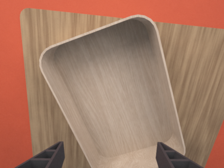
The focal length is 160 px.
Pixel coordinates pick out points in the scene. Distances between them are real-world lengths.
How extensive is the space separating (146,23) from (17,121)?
27.9cm

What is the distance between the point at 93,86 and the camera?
0.26 meters

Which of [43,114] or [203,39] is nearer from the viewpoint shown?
[203,39]

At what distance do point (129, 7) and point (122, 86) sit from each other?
0.398 feet

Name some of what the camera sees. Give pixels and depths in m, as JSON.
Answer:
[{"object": "bin", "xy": [115, 93], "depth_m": 0.267}]

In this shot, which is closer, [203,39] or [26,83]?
[203,39]

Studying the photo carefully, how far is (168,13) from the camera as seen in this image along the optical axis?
0.751 feet

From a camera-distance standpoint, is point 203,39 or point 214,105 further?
point 214,105

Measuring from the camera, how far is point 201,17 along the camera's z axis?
23.1 centimetres

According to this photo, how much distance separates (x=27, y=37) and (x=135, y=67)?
17.3cm

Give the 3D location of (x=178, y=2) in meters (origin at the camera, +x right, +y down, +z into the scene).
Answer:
(0.096, -0.118, 0.224)

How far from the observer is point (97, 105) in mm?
274

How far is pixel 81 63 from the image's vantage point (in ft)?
0.81

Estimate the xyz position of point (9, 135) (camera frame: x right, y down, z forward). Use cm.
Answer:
(-19.6, 9.9, 29.9)

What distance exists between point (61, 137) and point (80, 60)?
6.24 inches

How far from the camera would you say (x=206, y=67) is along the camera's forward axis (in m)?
0.26

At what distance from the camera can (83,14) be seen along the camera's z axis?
0.23m

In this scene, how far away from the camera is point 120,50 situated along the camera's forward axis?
0.24m
